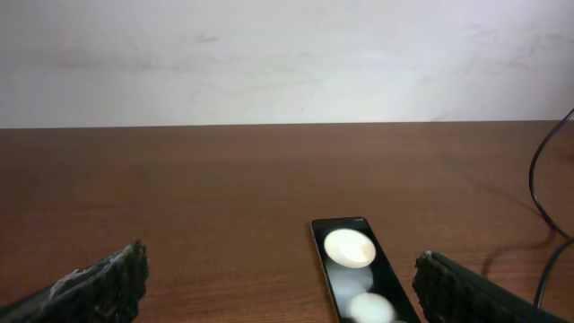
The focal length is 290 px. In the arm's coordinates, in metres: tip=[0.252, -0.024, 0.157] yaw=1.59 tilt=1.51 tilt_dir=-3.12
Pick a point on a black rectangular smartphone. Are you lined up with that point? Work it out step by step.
Black rectangular smartphone: at (353, 274)
Spot straight below the gripper: below the picture
Error right in the picture ≈ 0.071 m
Error up in the picture ≈ 0.134 m
Picture right, in the arm's axes = (cos(yaw), sin(yaw)) = (cos(1.59), sin(1.59)) = (-0.019, 1.000)
Picture up, in the arm's axes = (-sin(yaw), cos(yaw)) = (-1.000, -0.019)
Move = error right × picture right + error up × picture up = 0.071 × (-0.019, 1.000) + 0.134 × (-1.000, -0.019) = (-0.135, 0.068) m
Target = tip + move = (0.252, -0.024) + (-0.135, 0.068) = (0.117, 0.044) m
Length of the move = √((-0.135)² + 0.068²) = 0.151 m
Lined up (within 0.02 m)? 0.151 ≥ 0.02, so no
